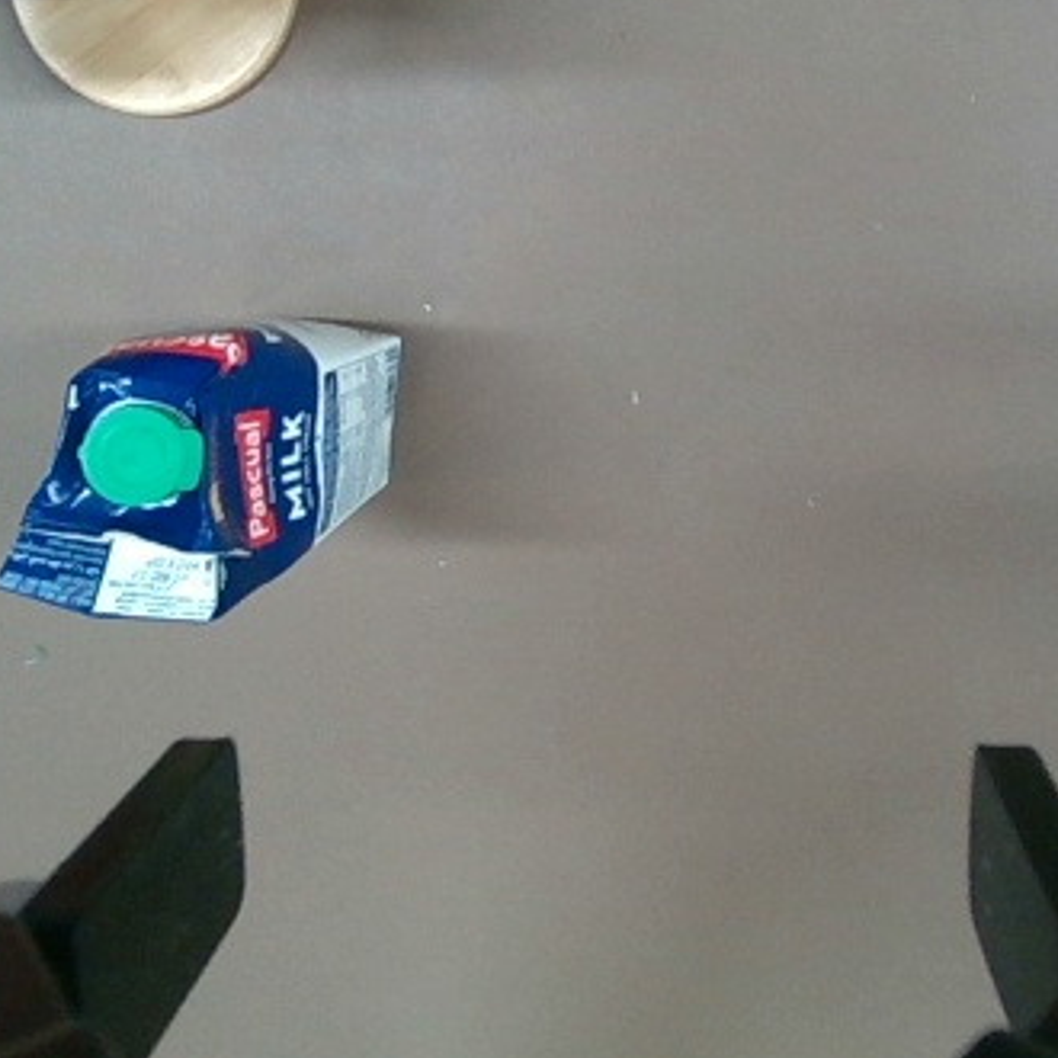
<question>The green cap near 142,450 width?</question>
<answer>3.6 centimetres</answer>
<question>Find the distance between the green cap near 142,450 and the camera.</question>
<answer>37.5 centimetres.</answer>
